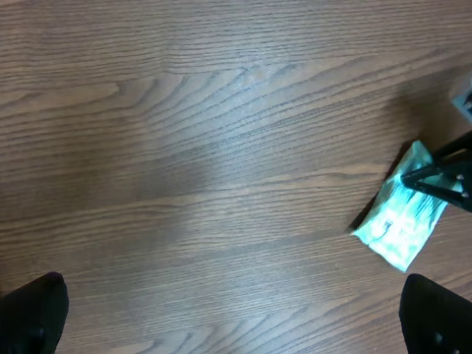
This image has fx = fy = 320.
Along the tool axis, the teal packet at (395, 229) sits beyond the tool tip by 239 mm.
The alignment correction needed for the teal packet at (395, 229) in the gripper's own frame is 196 mm to the right and 147 mm down.
